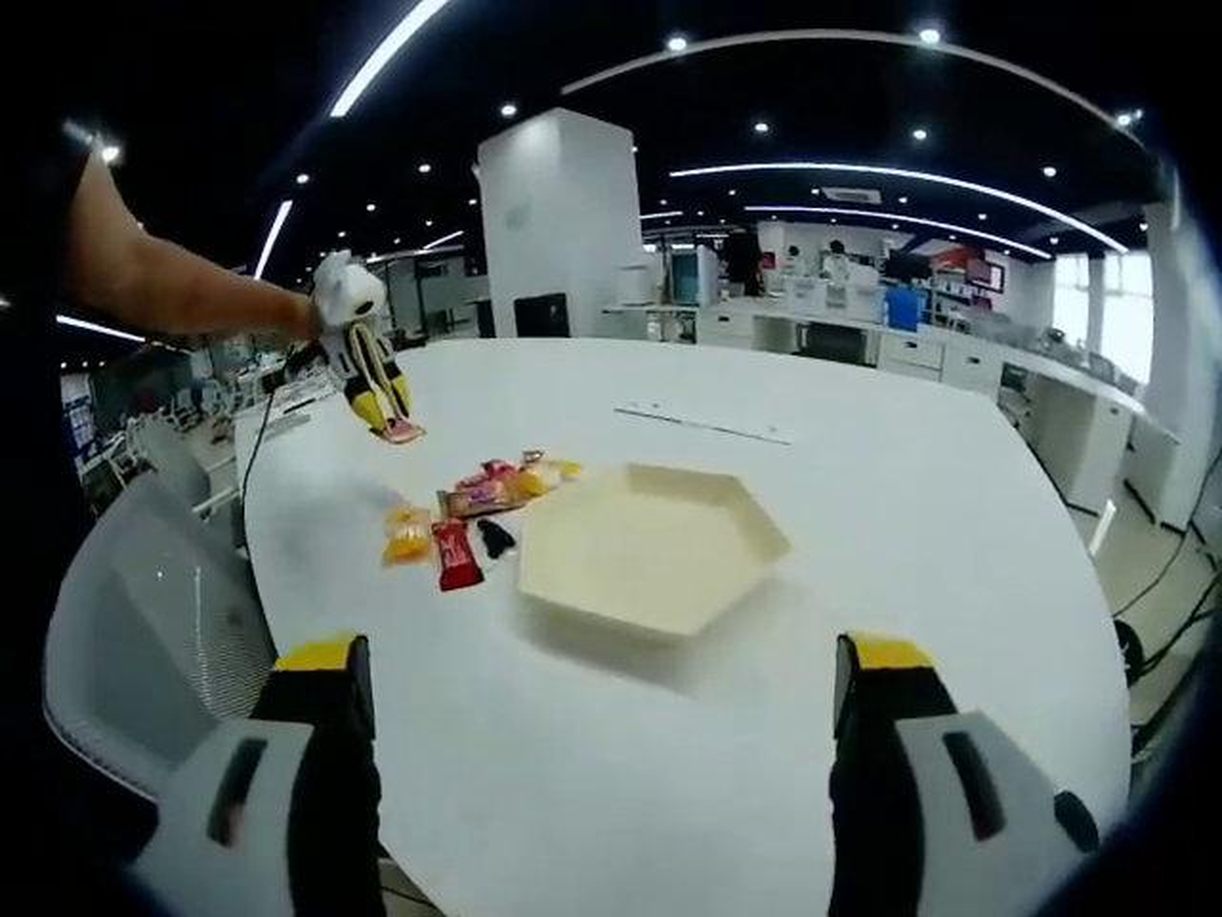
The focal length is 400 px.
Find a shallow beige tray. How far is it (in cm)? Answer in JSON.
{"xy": [646, 549], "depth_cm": 32.7}
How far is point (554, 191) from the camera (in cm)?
259.5
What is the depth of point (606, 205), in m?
2.912
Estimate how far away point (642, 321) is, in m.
3.457
